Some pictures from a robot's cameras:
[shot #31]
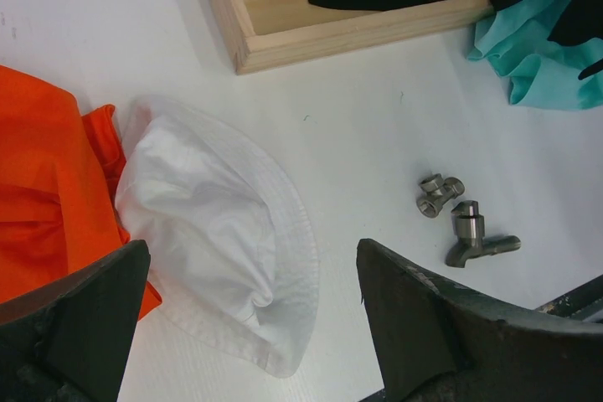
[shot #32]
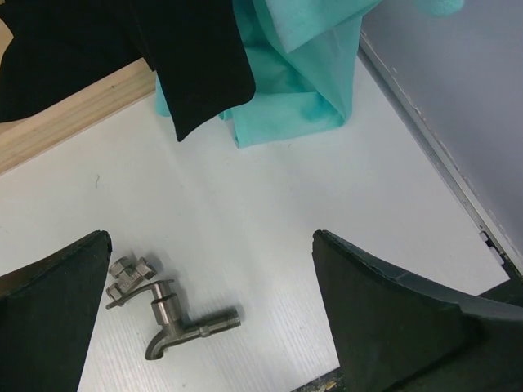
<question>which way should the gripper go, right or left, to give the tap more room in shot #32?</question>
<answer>Right.</answer>
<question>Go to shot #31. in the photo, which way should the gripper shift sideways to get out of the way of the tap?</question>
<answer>Left.</answer>
